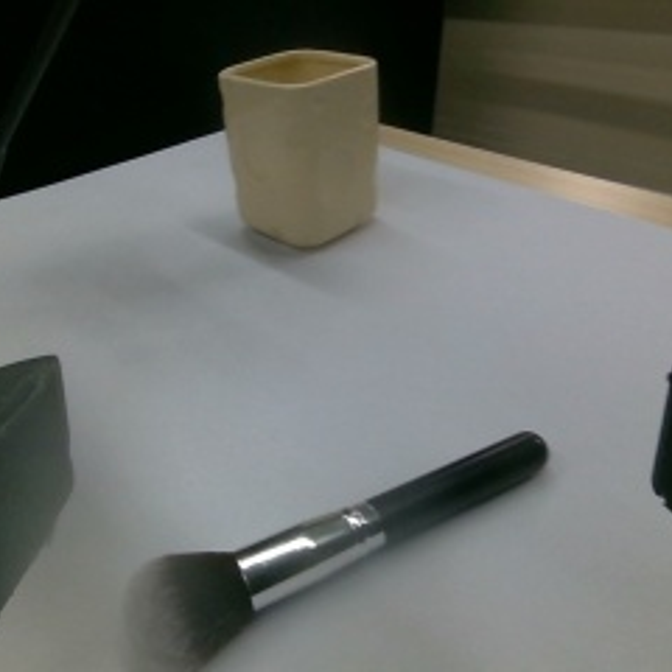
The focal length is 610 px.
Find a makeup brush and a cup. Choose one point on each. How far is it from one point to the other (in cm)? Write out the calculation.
Makeup brush: pixel (197, 595), depth ≈ 18.5 cm
Cup: pixel (298, 93), depth ≈ 34.6 cm
Offset across the image ≈ 21.8 cm
Depth offset = 34.6 − 18.5 = 16.1 cm
Total distance = √(offset across the image² + depth offset²) = √(21.8² + 16.1²) = 27.1 cm
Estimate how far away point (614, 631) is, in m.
0.189
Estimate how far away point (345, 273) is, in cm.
38.2
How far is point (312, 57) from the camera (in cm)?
41.8
